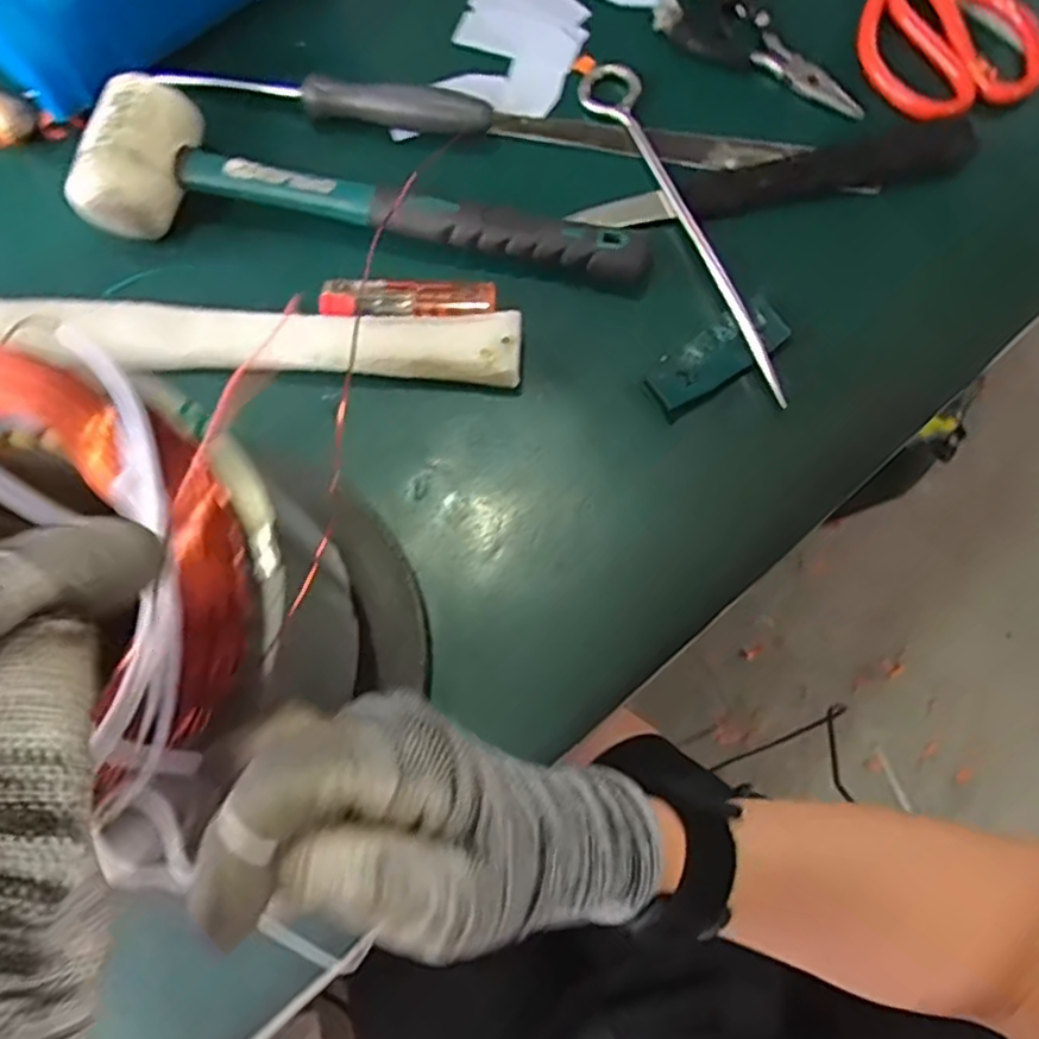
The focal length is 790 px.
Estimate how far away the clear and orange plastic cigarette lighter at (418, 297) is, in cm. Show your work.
Edge pixels: (318, 297), (497, 297)
Actual size parallel to the image plane ≈ 9.0 cm
Size in the image = 497 - 318 = 179 px
Depth = focal length × actual size / size in the image = 790 × 9.0 / 179 = 39.7 cm
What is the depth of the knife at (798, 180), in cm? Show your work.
Edge pixels: (571, 216), (978, 139)
Actual size parallel to the image plane ≈ 21.8 cm
Size in the image = √((978 - 571)² + (216 - 139)²) = 414 px
Depth = focal length × actual size / size in the image = 790 × 21.8 / 414 = 41.6 cm
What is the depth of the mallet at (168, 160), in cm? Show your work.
Edge pixels: (95, 110), (640, 286)
Actual size parallel to the image plane ≈ 28.5 cm
Size in the image = √((640 - 95)² + (286 - 110)²) = 573 px
Depth = focal length × actual size / size in the image = 790 × 28.5 / 573 = 39.3 cm
